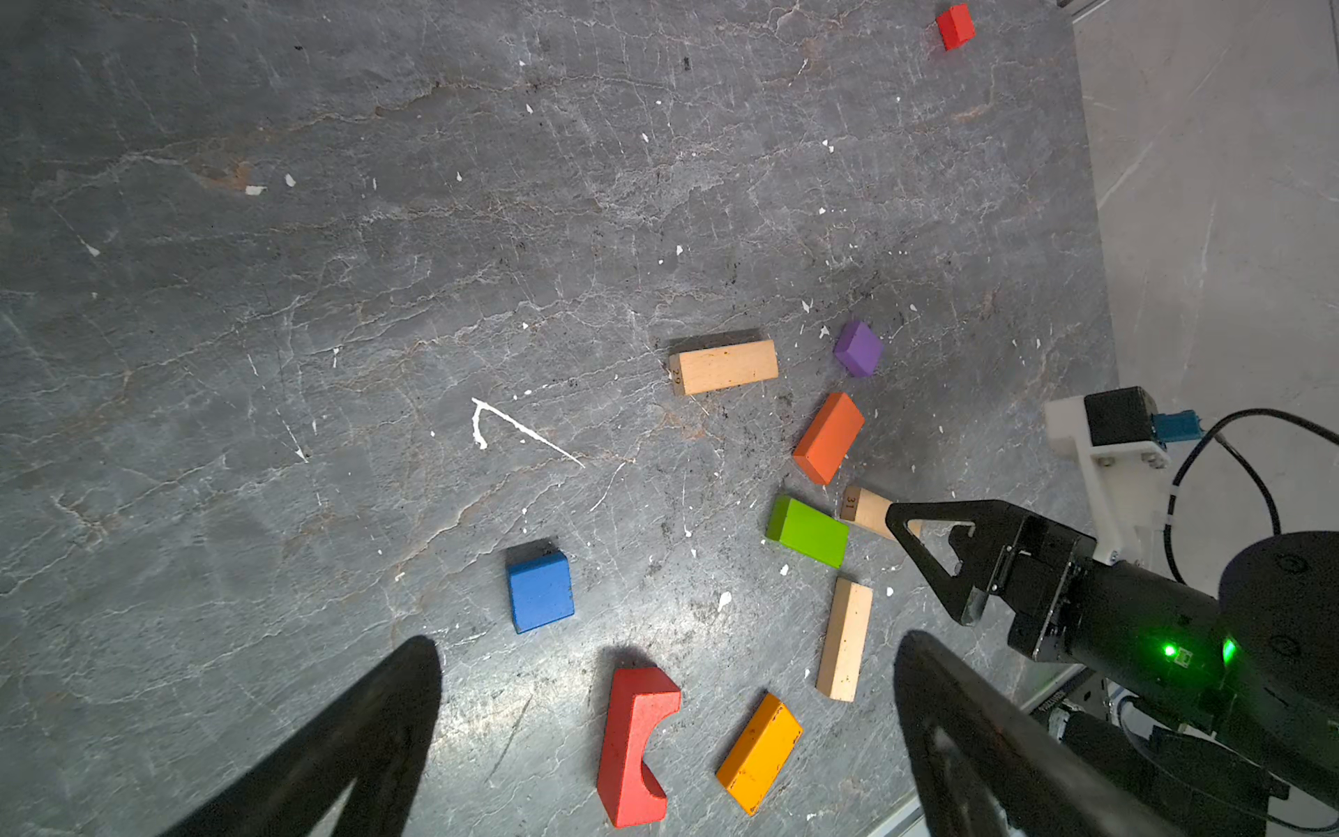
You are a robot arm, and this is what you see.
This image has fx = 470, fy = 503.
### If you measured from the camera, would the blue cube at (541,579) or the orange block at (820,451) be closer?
the blue cube

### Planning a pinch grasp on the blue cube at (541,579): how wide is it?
approximately 3.0 cm

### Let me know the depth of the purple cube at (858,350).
approximately 35.9 cm

